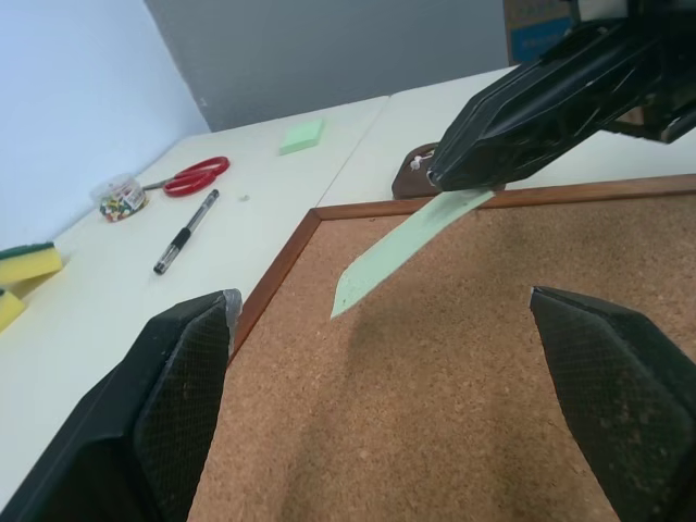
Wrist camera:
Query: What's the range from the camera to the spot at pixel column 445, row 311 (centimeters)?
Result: It's roughly 22.0 cm from the lens.
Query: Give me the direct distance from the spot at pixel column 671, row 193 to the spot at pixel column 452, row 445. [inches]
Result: Around 7.4 in, point to point.
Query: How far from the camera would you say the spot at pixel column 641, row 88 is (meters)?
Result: 0.125 m, roughly.
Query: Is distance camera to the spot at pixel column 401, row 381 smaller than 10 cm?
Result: Nope
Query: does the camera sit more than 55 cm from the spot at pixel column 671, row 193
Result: Nope
